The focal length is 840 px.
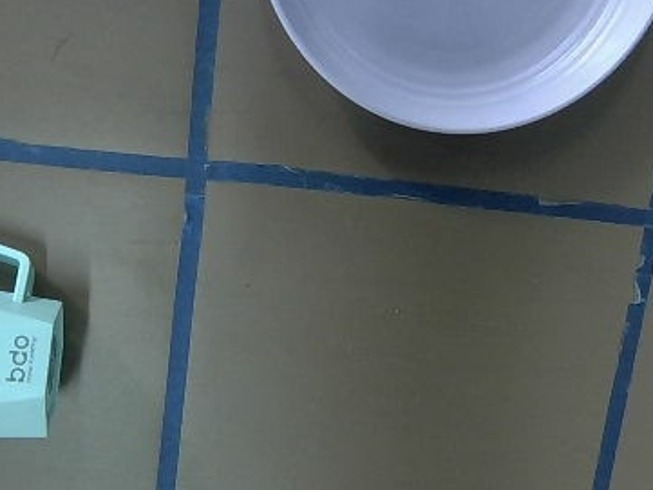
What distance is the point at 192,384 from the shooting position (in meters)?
0.44

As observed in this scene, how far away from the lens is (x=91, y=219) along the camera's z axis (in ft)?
1.36

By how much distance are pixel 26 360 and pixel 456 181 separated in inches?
9.00

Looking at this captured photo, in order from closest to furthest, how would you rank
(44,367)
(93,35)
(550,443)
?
(44,367) < (93,35) < (550,443)

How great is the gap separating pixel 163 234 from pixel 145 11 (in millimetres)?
108

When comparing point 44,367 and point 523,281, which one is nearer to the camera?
point 44,367

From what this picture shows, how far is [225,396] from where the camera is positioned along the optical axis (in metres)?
0.44

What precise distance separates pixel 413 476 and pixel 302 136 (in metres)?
0.20

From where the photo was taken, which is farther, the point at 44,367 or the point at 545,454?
the point at 545,454

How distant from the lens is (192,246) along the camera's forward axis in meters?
0.42

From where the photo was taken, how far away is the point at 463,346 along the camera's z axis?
452 millimetres

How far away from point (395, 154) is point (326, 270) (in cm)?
6.9

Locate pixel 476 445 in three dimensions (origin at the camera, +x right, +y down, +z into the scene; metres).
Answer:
(0.083, 0.111, 0.462)

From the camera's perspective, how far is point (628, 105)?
443 mm

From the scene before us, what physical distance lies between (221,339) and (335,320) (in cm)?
6.1

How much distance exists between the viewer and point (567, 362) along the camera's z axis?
461 millimetres

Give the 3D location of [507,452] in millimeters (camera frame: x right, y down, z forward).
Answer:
(100, 115, 465)

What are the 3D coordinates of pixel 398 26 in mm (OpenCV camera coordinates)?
(35, -107, 416)

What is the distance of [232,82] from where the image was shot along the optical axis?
0.41 metres

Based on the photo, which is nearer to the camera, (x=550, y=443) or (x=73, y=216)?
(x=73, y=216)

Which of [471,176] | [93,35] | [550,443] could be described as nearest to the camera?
[93,35]

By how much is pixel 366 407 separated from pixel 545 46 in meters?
0.21

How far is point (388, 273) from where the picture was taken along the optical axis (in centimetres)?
44.1
